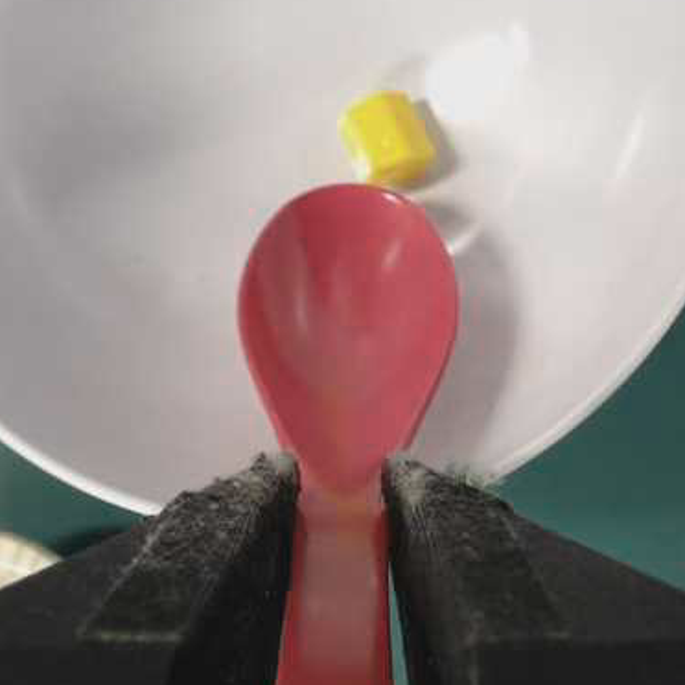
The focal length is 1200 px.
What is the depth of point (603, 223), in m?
0.209
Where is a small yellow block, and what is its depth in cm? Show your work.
Pixel: (385, 137)
Opposite edges: (368, 98), (405, 184)
Span in pixels = √((405 - 368)² + (184 - 98)²) = 94 px
Actual span ≈ 1.8 cm
Distance from the camera = focal length · actual span / span in pixels = 1200 · 1.8 / 94 = 23.0 cm
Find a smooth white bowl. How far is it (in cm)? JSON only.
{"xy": [19, 249], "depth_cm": 22.2}
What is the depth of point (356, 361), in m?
0.190
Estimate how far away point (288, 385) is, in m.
0.188
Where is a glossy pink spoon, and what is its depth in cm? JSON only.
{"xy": [345, 332], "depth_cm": 19.4}
